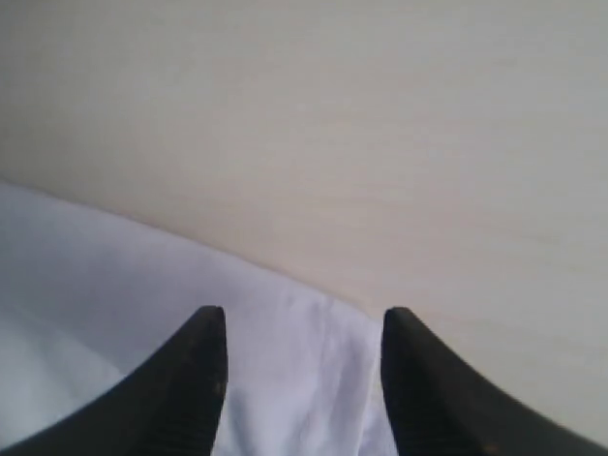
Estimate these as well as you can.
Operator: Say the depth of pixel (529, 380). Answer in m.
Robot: 0.178 metres
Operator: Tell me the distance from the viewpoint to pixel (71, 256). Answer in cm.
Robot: 22.1 centimetres
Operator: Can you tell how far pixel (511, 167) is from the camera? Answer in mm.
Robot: 181 millimetres
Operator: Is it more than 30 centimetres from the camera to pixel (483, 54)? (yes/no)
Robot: no
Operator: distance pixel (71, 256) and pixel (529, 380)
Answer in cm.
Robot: 19.9 centimetres
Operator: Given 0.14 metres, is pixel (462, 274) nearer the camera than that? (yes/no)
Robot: no
